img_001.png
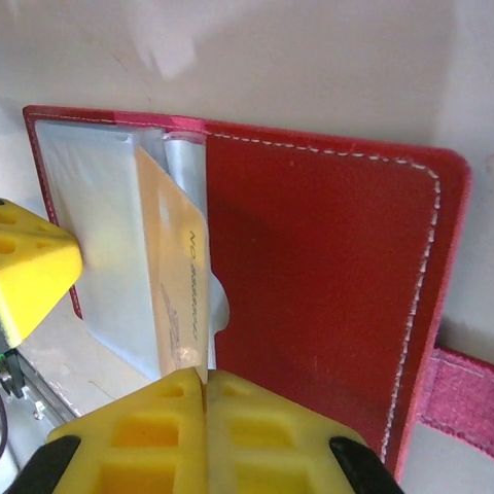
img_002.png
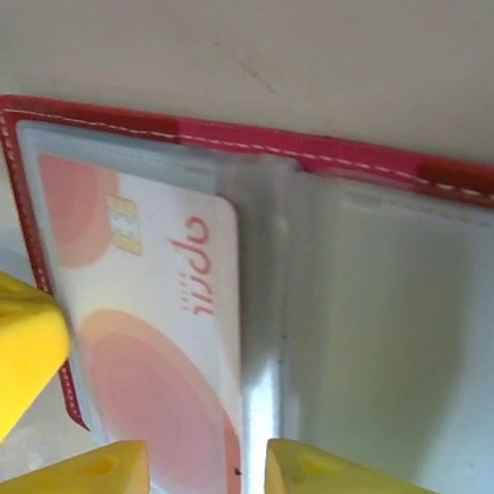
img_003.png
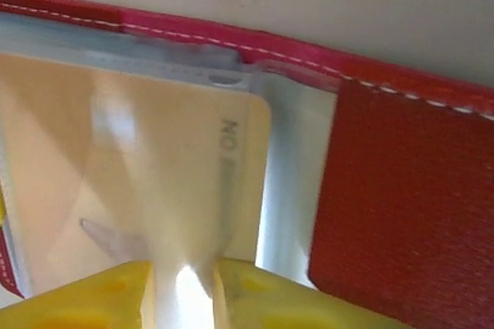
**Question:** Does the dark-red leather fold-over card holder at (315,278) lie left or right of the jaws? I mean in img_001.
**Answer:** right

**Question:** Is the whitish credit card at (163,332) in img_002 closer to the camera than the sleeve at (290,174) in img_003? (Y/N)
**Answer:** N

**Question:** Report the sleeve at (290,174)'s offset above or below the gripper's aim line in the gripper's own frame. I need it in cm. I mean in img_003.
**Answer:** up: 2.6 cm

